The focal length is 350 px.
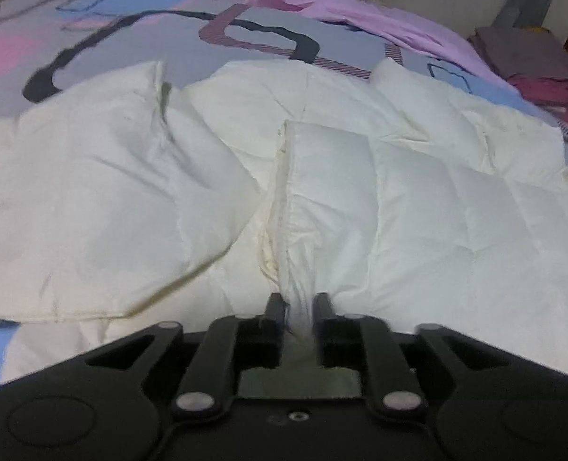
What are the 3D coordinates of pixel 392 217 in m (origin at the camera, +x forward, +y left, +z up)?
(0.178, -0.056, 0.007)

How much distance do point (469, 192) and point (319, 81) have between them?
138mm

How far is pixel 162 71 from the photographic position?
0.22 meters

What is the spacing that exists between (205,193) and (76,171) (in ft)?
0.24

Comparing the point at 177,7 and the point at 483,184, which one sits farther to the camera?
the point at 177,7

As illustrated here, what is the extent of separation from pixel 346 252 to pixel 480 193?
120 mm

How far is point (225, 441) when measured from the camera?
0.168 ft

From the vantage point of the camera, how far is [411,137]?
0.841 feet

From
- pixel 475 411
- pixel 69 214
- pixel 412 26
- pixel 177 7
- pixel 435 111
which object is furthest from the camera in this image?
pixel 412 26

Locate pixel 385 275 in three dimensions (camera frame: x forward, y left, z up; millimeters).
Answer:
(161, -48, -22)

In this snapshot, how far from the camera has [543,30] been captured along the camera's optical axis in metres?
1.17

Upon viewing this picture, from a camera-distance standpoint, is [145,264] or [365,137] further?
[365,137]

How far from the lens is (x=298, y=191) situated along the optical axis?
0.565ft

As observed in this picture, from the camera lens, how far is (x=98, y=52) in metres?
0.30

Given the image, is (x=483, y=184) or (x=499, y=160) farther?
(x=499, y=160)

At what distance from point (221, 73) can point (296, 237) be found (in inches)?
6.14

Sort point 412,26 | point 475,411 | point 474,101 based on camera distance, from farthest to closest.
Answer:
point 412,26 > point 474,101 > point 475,411

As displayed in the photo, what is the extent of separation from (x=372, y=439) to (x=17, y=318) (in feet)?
0.50

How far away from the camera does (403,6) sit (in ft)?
4.70

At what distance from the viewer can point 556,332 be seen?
0.495 ft

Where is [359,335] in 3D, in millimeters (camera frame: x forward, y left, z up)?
(99, -22, -31)

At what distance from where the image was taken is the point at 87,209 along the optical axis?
0.15 m

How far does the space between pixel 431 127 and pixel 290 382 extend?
0.23 m
